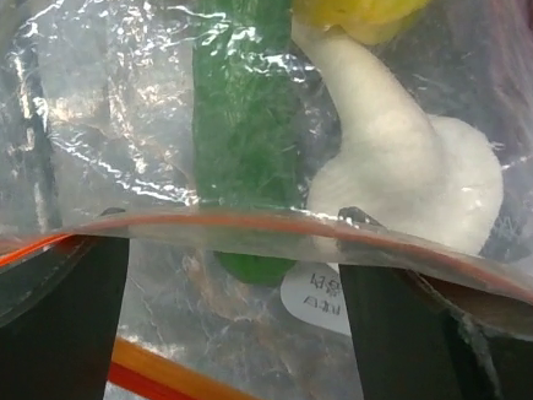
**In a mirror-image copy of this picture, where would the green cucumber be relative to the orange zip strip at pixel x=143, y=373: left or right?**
Left

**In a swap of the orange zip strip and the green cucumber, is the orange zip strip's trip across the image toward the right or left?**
Right

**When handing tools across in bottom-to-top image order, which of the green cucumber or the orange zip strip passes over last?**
The green cucumber

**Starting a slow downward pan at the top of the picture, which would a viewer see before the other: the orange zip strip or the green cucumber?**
The green cucumber

